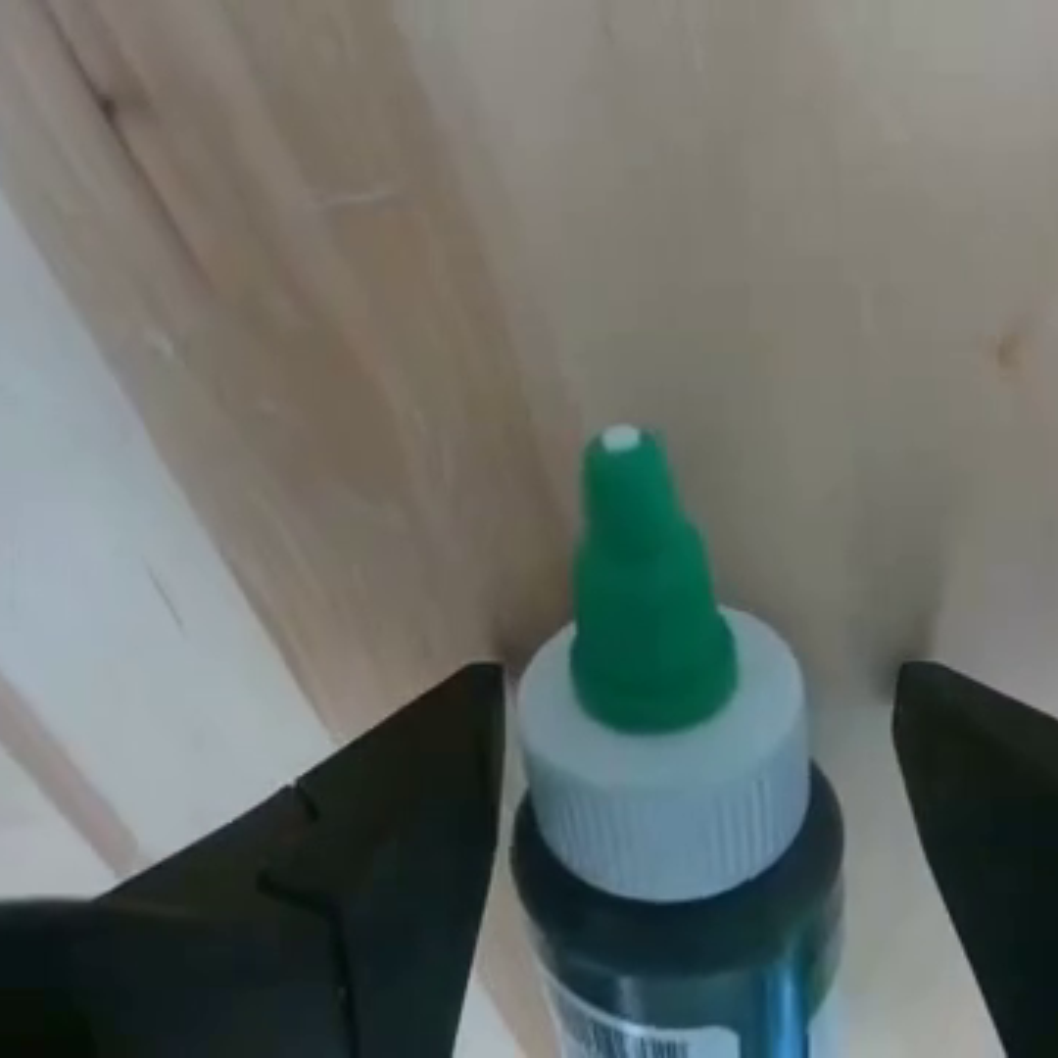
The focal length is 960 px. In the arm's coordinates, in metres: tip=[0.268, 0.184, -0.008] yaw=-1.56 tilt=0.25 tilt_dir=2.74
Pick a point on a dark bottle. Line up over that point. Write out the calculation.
Dark bottle: at (668, 856)
Spot straight below the gripper: (703, 696)
Error right in the picture ≈ -0.003 m
Error up in the picture ≈ 0.005 m (measured in the arm's xy plane; from this camera angle, the point appears below the landing spot)
Picture right, in the arm's axes = (cos(yaw), sin(yaw)) = (cos(-1.56), sin(-1.56)) = (0.011, -1.000)
Picture up, in the arm's axes = (-sin(yaw), cos(yaw)) = (1.000, 0.011)
Move = error right × picture right + error up × picture up = -0.003 × (0.011, -1.000) + 0.005 × (1.000, 0.011) = (0.005, 0.003) m
Target = tip + move = (0.268, 0.184) + (0.005, 0.003) = (0.273, 0.187) m
Length of the move = √(0.005² + 0.003²) = 0.006 m
Already lined up (within 0.02 m)? 0.006 < 0.02, so yes
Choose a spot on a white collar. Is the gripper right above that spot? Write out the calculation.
White collar: at (551, 750)
Spot straight below the gripper: (703, 696)
Error right in the picture ≈ -0.014 m
Error up in the picture ≈ 0.011 m (measured in the arm's xy plane; from this camera angle, the point appears below the landing spot)
Picture right, in the arm's axes = (cos(yaw), sin(yaw)) = (cos(-1.56), sin(-1.56)) = (0.011, -1.000)
Picture up, in the arm's axes = (-sin(yaw), cos(yaw)) = (1.000, 0.011)
Move = error right × picture right + error up × picture up = -0.014 × (0.011, -1.000) + 0.011 × (1.000, 0.011) = (0.011, 0.014) m
Target = tip + move = (0.268, 0.184) + (0.011, 0.014) = (0.279, 0.198) m
Length of the move = √(0.011² + 0.014²) = 0.018 m
Lined up (within 0.02 m)? 0.018 < 0.02, so yes
